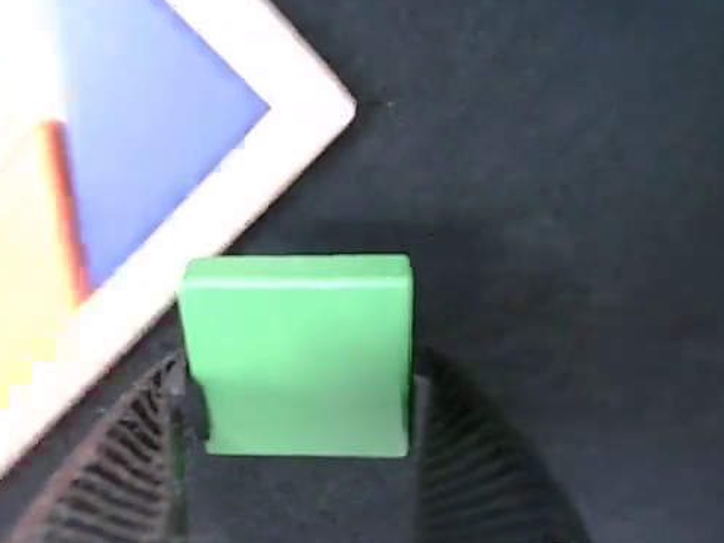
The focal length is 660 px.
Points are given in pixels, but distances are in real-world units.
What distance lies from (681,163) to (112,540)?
0.11m

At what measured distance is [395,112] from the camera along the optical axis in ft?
0.39

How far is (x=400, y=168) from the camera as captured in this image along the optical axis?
0.400 feet

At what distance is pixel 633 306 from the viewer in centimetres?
13.5

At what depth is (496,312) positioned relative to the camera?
135 millimetres

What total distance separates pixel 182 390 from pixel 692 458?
11.5cm

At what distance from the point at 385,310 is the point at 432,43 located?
1.79 inches

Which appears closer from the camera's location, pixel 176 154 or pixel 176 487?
pixel 176 487

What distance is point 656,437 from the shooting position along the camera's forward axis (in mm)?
148

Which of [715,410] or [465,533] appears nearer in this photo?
[465,533]

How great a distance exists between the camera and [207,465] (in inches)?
5.91

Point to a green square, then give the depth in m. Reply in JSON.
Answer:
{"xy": [297, 357], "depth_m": 0.114}

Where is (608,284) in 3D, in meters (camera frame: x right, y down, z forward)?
(0.049, 0.003, 0.132)

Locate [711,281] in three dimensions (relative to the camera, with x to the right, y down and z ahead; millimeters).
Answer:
(69, 2, 133)

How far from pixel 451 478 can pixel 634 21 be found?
0.263 feet

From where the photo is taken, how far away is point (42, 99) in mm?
112

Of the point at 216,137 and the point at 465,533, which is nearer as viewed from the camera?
the point at 465,533

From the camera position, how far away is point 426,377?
0.12 m
